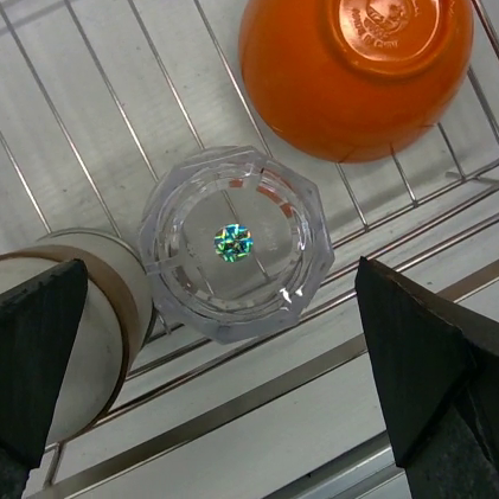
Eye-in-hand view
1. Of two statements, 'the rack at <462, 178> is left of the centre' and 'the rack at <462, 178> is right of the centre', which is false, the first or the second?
the first
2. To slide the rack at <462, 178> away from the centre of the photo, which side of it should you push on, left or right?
left
